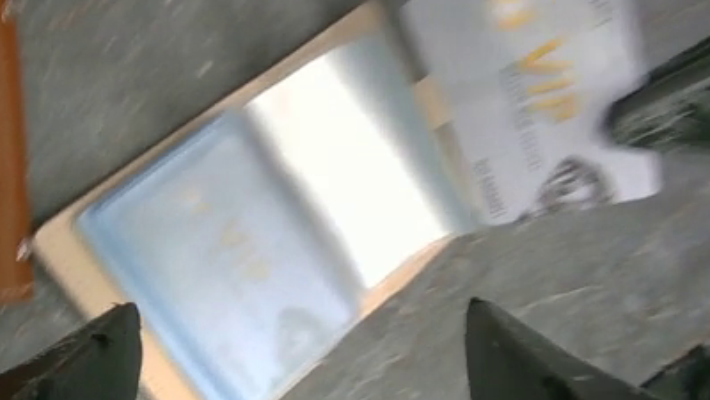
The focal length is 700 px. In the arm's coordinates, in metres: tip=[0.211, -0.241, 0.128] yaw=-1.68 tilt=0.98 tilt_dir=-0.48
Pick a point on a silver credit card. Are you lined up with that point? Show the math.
Silver credit card: at (540, 72)
Where the gripper would land if it went straight down: (165, 298)
Gap right in the image ≈ 0.076 m
Gap up in the image ≈ 0.065 m
Image right, in the arm's axes = (cos(yaw), sin(yaw)) = (cos(-1.68), sin(-1.68)) = (-0.109, -0.994)
Image up, in the arm's axes = (-sin(yaw), cos(yaw)) = (0.994, -0.109)
Move = gap right × image right + gap up × image up = 0.076 × (-0.109, -0.994) + 0.065 × (0.994, -0.109) = (0.056, -0.083) m
Goal = tip + move = (0.211, -0.241) + (0.056, -0.083) = (0.267, -0.324) m
Length of the move = √(0.056² + (-0.083)²) = 0.100 m
Lined up (within 0.02 m)? 0.100 ≥ 0.02, so no
